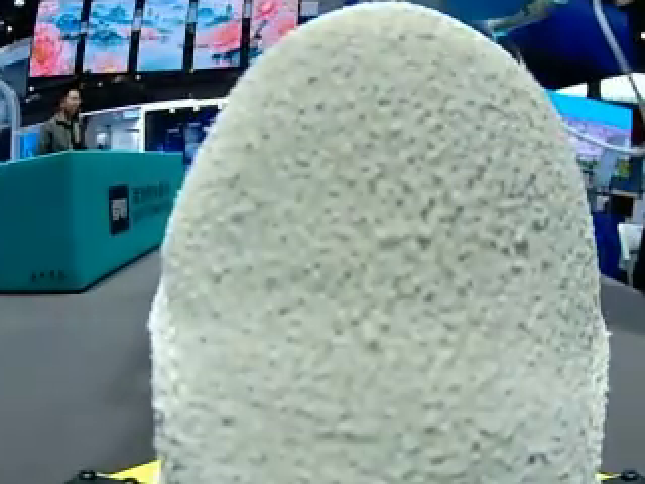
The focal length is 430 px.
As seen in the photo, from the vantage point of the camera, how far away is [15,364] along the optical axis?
0.230 m

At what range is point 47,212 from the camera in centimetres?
36.6

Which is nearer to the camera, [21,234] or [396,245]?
[396,245]

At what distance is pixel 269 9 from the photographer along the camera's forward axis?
4915 mm

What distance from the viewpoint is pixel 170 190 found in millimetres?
648

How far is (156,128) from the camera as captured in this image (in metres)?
4.901

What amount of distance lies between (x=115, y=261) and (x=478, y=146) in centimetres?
49.1

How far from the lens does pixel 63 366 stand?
23.3cm

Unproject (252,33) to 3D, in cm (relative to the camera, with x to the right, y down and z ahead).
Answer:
(-93.8, -266.3, 493.9)

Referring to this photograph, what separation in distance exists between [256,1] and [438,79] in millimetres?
5809

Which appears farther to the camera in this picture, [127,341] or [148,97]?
[148,97]

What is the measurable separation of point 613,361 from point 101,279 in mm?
488

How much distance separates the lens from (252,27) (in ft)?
16.152

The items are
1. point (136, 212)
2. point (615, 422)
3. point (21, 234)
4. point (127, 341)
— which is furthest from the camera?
point (136, 212)

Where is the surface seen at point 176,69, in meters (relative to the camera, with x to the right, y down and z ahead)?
(-1.866, -2.194, 4.862)

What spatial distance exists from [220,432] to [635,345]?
1.066 ft

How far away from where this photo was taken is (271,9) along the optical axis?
4917 millimetres

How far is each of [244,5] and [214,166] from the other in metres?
5.783

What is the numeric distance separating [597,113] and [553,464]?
10.195ft

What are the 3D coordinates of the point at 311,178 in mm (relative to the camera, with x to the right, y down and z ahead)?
(-1, -8, 51)

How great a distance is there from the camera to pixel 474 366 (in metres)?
0.044

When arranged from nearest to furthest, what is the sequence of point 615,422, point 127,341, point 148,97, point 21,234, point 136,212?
1. point 615,422
2. point 127,341
3. point 21,234
4. point 136,212
5. point 148,97

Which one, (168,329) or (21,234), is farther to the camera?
(21,234)
